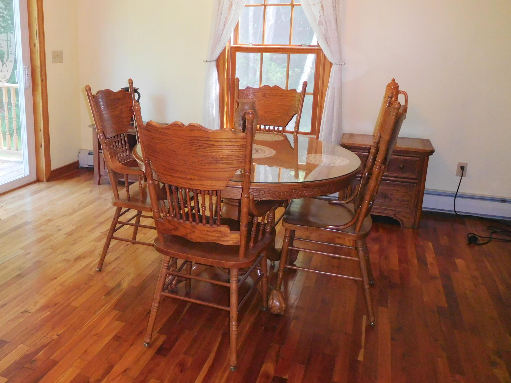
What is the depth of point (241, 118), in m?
2.38
